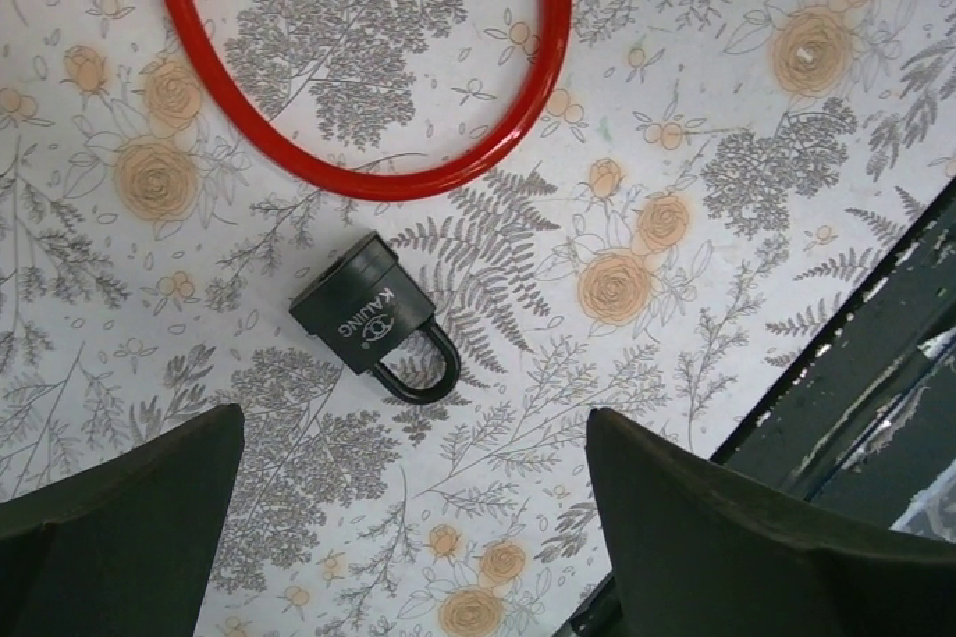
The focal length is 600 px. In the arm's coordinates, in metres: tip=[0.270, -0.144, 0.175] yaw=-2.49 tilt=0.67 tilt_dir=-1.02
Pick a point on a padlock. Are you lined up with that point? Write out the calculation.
Padlock: at (365, 306)
Going straight down, the gripper lands at: (393, 317)
Gap right in the picture ≈ -0.014 m
Gap up in the picture ≈ 0.005 m
Picture right, in the arm's axes = (cos(yaw), sin(yaw)) = (cos(-2.49), sin(-2.49)) = (-0.795, -0.606)
Picture up, in the arm's axes = (-sin(yaw), cos(yaw)) = (0.606, -0.795)
Move = gap right * picture right + gap up * picture up = -0.014 * (-0.795, -0.606) + 0.005 * (0.606, -0.795) = (0.014, 0.005) m
New position = tip + move = (0.270, -0.144) + (0.014, 0.005) = (0.284, -0.139) m
Length of the move = sqrt(0.014^2 + 0.005^2) = 0.015 m
Lined up (within 0.02 m)? 0.015 < 0.02, so yes
